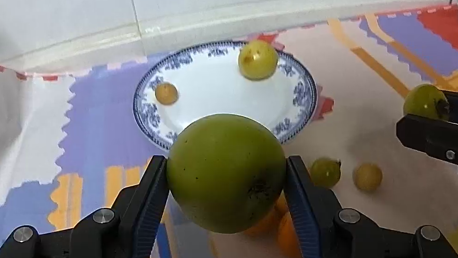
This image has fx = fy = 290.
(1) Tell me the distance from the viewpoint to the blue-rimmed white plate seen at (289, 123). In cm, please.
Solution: 29.0cm
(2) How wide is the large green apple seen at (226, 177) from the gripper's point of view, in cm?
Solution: 4.7cm
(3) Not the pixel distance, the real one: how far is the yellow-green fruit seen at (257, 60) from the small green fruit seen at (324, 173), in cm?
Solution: 16.3cm
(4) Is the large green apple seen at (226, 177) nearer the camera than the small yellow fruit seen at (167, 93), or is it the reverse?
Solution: The large green apple
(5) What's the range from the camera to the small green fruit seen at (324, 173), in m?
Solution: 0.226m
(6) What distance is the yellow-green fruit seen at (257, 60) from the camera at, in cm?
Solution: 34.0cm
